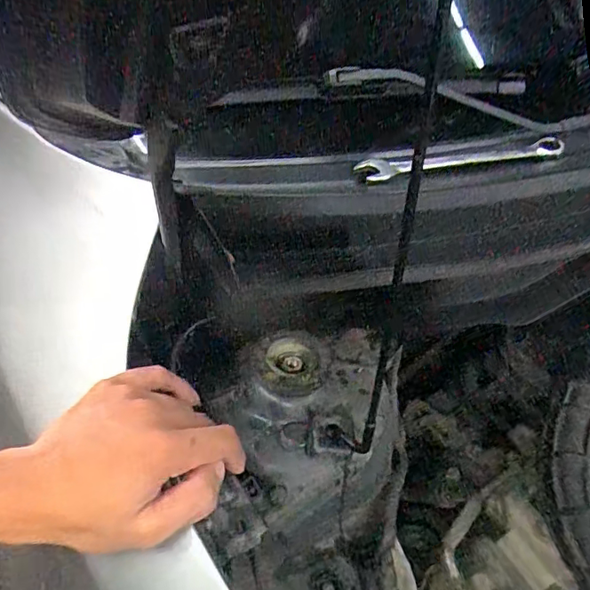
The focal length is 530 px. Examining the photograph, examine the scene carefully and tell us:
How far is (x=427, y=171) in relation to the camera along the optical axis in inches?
17.66

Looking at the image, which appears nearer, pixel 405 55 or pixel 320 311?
pixel 405 55

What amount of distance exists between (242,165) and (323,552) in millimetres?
358

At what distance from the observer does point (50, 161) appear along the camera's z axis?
46.1cm

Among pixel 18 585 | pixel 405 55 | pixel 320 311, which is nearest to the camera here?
pixel 405 55

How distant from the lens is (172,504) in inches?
11.70

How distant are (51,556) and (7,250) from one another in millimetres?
741

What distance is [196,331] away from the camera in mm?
465

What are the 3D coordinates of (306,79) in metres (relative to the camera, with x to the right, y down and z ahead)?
(0.010, -0.174, 0.430)

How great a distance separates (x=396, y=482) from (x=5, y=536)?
356 millimetres

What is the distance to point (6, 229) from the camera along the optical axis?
1.943 ft

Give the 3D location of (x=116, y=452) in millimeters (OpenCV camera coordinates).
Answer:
(-99, 88, 296)

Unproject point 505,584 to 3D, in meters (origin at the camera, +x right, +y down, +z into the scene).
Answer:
(0.199, 0.274, 0.503)

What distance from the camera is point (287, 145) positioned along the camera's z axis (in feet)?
1.722

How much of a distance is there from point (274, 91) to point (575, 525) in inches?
16.21

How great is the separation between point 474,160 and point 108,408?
0.358 meters

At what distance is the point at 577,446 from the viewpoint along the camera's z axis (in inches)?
16.37

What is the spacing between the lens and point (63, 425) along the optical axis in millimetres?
323

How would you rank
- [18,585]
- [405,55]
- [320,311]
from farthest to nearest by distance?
[18,585] > [320,311] > [405,55]

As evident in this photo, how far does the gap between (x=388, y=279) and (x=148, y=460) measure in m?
0.262

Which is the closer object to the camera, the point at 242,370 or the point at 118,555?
the point at 118,555

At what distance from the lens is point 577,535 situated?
1.315ft

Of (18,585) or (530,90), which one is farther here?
(18,585)
